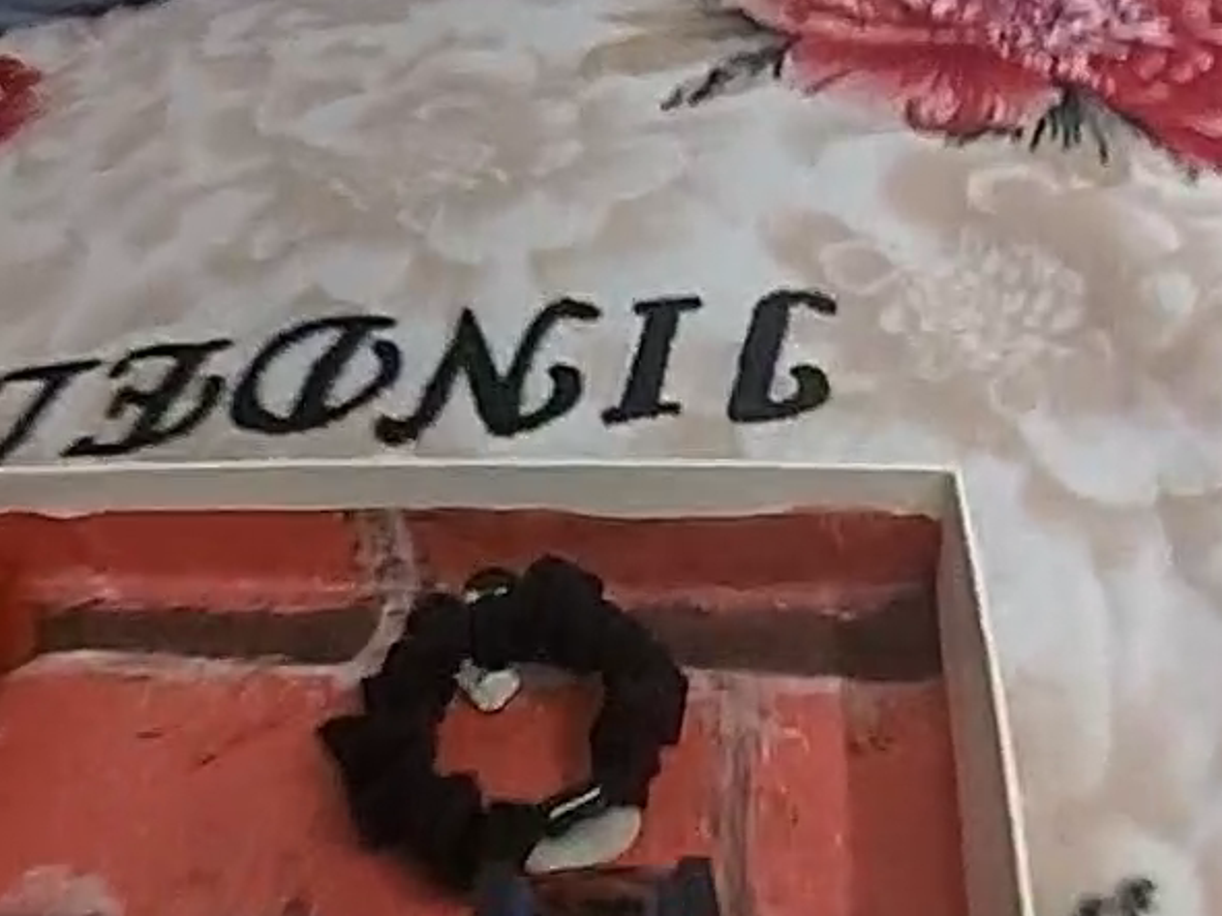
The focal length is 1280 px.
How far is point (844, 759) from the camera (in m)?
0.238
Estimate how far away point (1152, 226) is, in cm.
33.3
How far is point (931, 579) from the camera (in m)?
0.260
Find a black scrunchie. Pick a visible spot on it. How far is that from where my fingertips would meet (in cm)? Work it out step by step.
Where the fingertips would meet: at (598, 914), depth ≈ 12.9 cm
Black scrunchie: at (555, 611), depth ≈ 24.9 cm
Ahead = object depth - fingertip depth = 24.9 - 12.9 = 12.0 cm
Right of the fingertips ≈ -0.8 cm
Down from the fingertips ≈ -2.7 cm
Total distance = √(ahead² + right² + down²) = √(12.0² + (-0.8)² + (-2.7)²) = 12.3 cm
